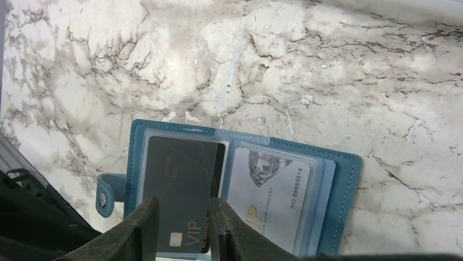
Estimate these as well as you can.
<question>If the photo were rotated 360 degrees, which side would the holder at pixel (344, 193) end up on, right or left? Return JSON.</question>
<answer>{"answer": "right"}</answer>
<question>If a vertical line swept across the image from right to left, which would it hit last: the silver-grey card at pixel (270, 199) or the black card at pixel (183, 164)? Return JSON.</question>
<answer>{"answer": "the black card"}</answer>
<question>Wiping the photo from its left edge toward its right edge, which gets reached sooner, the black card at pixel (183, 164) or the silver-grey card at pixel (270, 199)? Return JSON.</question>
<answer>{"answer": "the black card"}</answer>
